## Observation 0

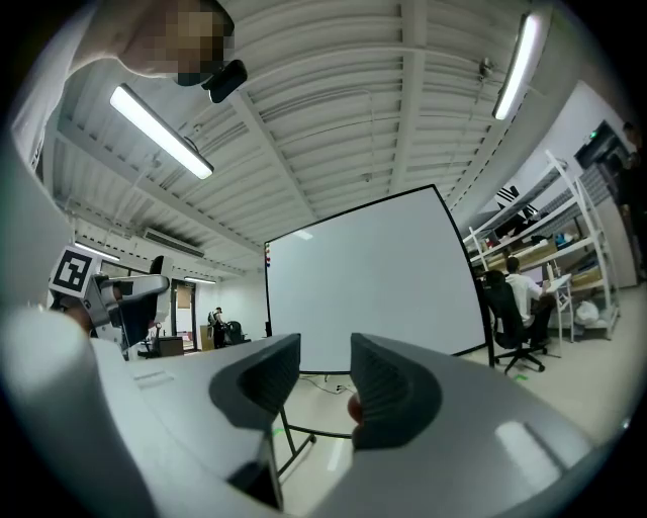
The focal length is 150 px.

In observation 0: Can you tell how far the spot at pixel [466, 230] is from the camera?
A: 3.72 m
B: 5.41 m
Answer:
A
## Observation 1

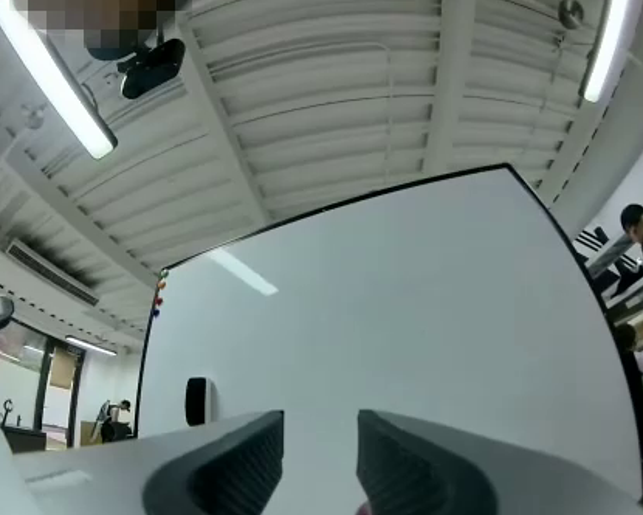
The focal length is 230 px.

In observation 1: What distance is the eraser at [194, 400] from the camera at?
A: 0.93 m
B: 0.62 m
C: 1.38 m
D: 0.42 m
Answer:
D
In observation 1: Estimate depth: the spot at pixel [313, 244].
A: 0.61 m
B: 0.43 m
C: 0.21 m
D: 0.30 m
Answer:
A
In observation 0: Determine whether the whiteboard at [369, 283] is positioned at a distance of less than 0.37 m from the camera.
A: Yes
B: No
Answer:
B
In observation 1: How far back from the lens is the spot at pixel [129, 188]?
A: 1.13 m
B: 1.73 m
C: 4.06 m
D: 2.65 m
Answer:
B
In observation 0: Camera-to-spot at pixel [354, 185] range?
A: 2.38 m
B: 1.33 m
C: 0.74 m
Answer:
A
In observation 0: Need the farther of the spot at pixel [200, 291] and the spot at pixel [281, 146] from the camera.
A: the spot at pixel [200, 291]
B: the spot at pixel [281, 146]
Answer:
A
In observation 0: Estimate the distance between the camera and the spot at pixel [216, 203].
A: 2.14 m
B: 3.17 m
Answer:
A
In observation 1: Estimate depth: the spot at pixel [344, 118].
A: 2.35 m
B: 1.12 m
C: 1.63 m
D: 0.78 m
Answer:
C
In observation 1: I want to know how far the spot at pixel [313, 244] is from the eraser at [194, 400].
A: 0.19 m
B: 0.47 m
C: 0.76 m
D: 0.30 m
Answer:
B
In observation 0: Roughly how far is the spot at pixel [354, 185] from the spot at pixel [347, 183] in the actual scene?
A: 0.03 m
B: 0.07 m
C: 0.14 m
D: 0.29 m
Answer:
C
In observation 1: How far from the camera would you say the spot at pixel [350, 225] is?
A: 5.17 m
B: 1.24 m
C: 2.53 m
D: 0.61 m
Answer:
D
